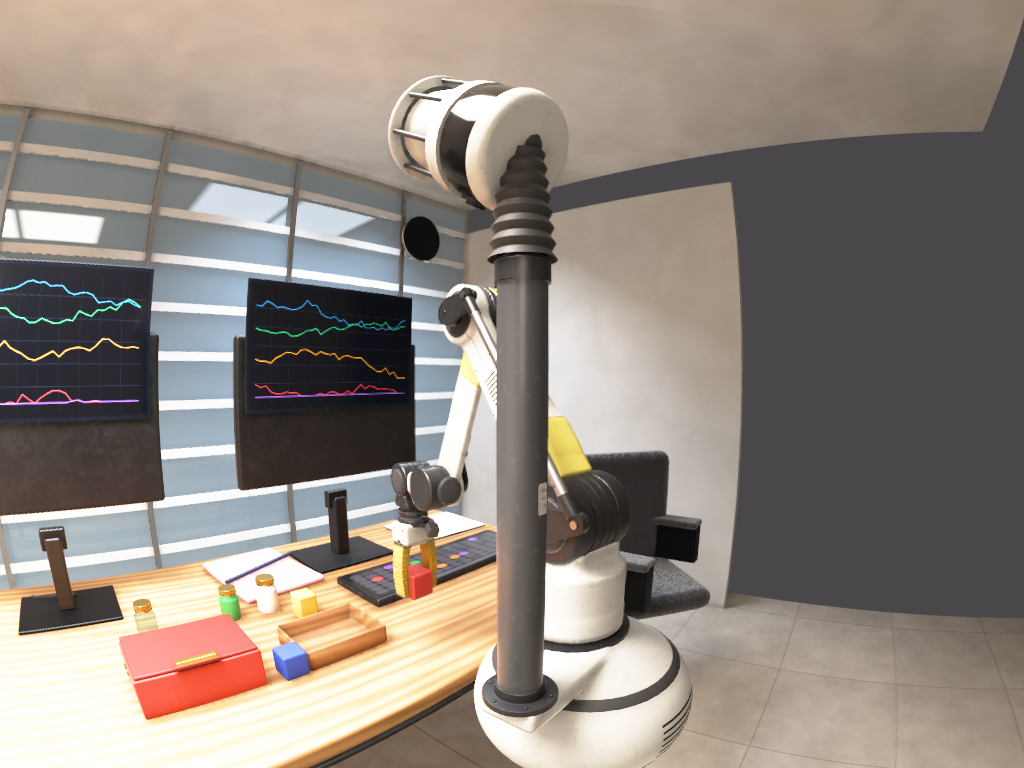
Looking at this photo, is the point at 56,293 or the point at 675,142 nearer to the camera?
the point at 56,293

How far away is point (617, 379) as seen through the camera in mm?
2968

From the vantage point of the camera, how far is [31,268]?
0.78 meters

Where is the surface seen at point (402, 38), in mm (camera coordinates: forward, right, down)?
(1577, -436, -1374)

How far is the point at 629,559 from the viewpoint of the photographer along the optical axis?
60.58 inches

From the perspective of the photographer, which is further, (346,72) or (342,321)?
(346,72)

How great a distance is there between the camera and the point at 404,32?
1.54m

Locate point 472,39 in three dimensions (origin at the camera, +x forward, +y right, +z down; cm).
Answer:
(161.3, -15.8, -137.4)

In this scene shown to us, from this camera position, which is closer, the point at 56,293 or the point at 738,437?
the point at 56,293

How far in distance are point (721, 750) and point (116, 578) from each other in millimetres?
2163

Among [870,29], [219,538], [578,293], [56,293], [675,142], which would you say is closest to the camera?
[56,293]

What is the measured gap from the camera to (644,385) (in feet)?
9.37

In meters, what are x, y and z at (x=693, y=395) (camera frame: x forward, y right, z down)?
(2.662, 1.036, 0.066)

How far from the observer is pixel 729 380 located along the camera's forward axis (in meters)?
2.53

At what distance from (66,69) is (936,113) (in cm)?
410.3

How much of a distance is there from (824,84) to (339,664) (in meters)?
2.78

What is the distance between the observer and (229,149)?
2.25 m

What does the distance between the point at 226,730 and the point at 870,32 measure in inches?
110.47

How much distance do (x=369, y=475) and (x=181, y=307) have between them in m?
1.59

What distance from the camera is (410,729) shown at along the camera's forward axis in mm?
1550

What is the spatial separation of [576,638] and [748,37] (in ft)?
6.84

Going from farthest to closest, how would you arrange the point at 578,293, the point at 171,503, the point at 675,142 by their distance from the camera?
1. the point at 578,293
2. the point at 675,142
3. the point at 171,503

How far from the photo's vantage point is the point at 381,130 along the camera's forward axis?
93.34 inches
